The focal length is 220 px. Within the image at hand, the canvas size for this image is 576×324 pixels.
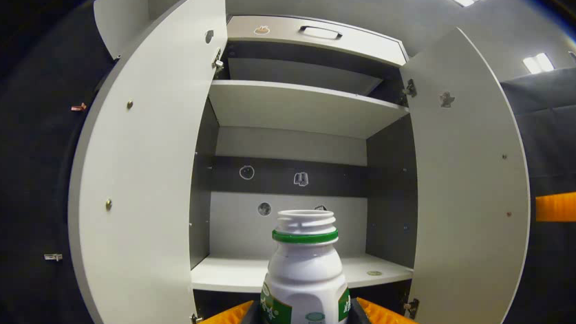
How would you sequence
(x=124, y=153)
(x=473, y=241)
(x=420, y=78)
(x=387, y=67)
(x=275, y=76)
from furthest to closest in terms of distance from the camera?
(x=275, y=76), (x=387, y=67), (x=420, y=78), (x=473, y=241), (x=124, y=153)

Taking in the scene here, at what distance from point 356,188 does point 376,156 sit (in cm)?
14.1

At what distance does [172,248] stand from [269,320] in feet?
0.736

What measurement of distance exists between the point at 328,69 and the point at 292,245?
0.626 m

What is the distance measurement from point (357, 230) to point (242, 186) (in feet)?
1.330

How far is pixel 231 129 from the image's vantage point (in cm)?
69.9

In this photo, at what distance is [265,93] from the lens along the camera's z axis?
0.495m

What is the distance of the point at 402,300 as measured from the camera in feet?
1.218

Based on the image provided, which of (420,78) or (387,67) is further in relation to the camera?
(387,67)

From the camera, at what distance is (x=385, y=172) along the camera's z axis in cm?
60.3

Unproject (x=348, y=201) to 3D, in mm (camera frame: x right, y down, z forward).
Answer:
(199, 143, 691)

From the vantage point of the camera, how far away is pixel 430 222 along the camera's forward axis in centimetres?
36.7

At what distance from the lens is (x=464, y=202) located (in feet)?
0.939

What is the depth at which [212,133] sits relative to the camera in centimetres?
59.3

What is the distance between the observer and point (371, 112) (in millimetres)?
552

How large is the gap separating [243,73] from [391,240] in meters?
0.712

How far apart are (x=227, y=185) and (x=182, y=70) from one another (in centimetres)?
44.8

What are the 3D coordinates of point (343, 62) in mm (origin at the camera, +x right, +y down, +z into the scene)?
(147, -324, 551)

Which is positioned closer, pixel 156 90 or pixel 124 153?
pixel 124 153

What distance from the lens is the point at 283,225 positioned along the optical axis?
0.115 metres

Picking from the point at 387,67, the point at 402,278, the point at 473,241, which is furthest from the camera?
the point at 387,67

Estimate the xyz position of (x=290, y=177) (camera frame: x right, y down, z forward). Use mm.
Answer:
(6, 53, 683)

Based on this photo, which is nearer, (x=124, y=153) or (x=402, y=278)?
(x=124, y=153)
